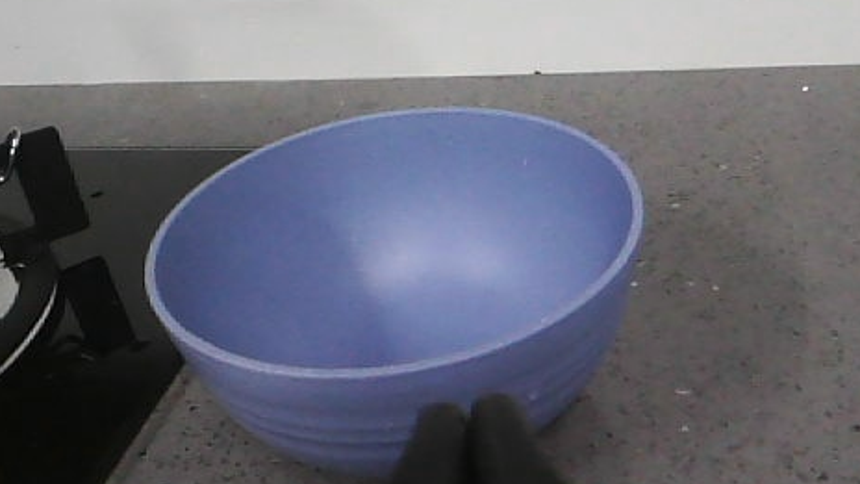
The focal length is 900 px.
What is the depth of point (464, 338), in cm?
32.3
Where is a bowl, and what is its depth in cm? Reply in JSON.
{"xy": [404, 277], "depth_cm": 34.6}
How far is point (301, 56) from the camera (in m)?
0.566
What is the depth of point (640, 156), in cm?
44.0
